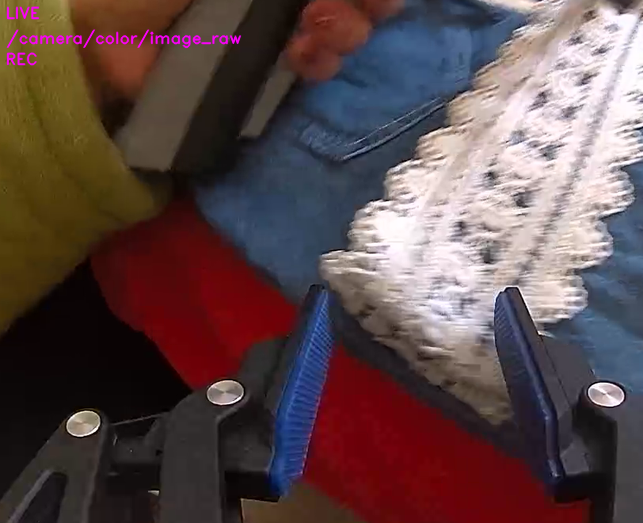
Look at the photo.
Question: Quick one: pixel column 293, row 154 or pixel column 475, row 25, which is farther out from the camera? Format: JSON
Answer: {"result": "pixel column 475, row 25"}

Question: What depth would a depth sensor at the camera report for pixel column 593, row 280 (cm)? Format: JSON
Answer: {"result_cm": 12.2}

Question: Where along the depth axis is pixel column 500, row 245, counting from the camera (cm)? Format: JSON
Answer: {"result_cm": 12.7}

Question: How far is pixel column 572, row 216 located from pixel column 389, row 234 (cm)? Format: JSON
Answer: {"result_cm": 5.5}

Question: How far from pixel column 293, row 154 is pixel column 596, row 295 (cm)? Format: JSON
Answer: {"result_cm": 11.4}

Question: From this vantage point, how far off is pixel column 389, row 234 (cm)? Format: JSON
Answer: {"result_cm": 12.3}

